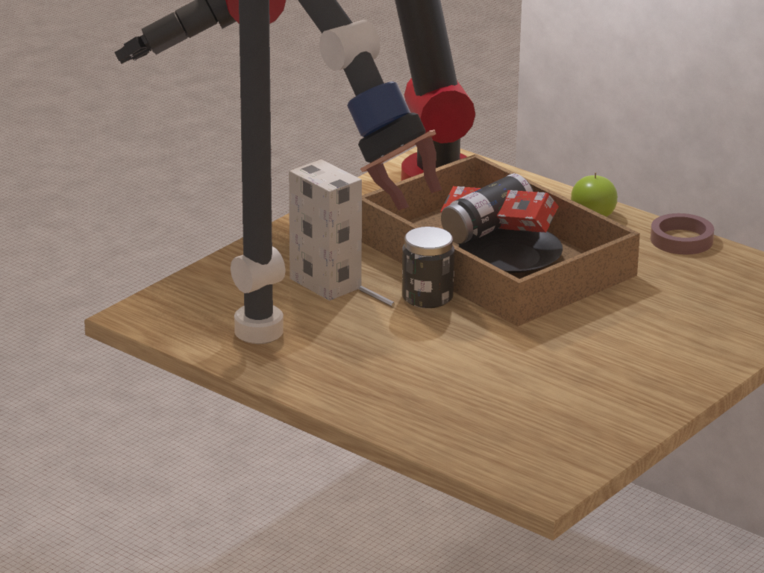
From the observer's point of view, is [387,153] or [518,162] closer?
[387,153]

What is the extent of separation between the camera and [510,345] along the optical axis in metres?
3.663

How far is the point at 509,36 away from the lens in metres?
6.673

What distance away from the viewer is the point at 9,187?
580.9 centimetres

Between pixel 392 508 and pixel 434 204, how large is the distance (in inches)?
31.10

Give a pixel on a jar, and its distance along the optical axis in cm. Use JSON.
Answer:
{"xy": [480, 209], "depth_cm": 387.6}

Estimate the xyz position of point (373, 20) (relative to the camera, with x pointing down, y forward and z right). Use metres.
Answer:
(-0.735, 6.764, -0.024)

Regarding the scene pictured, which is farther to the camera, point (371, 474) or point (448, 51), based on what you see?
point (371, 474)

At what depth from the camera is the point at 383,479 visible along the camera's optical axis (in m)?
4.695

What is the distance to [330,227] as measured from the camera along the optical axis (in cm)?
372.2

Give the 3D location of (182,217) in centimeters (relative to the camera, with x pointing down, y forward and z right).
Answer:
(-16.0, 567.8, -46.3)

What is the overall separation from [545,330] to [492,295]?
10.1cm

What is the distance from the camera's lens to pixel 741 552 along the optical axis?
448.7cm

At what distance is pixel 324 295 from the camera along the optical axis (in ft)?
12.415

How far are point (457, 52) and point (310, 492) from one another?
2.197 meters

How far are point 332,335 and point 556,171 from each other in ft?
3.191

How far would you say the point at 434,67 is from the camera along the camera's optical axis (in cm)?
401.3

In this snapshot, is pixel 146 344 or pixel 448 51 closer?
pixel 146 344
